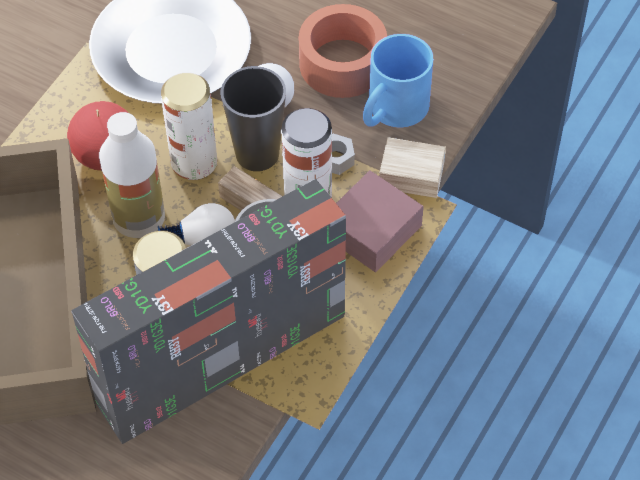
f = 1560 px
The distance from the block at pixel (413, 166) to the can at pixel (307, 149) is 0.5 ft.
The real width of the block at pixel (413, 166) is roughly 0.2 ft.
